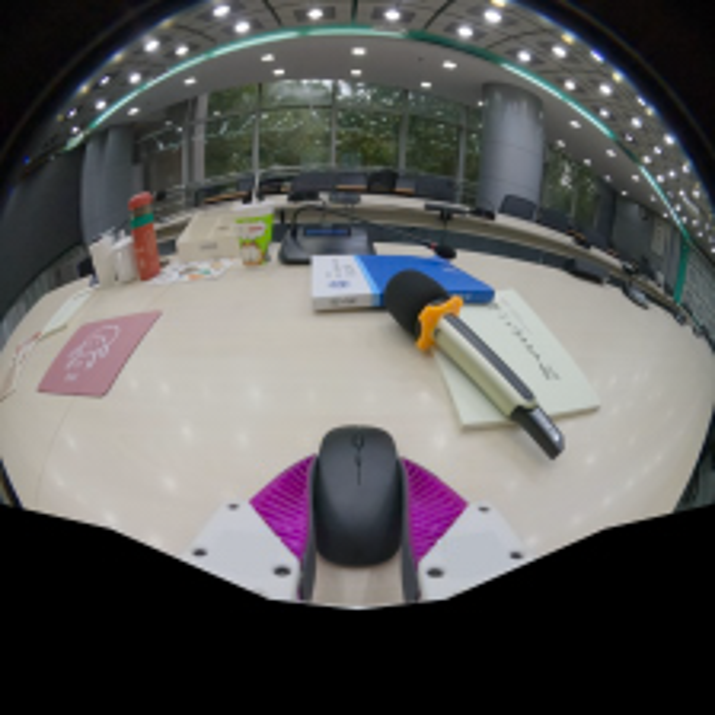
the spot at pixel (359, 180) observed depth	160.6 inches
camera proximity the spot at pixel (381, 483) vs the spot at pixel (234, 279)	the spot at pixel (381, 483)
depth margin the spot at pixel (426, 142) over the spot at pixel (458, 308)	146.8 inches
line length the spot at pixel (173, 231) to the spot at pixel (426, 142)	191.3 inches
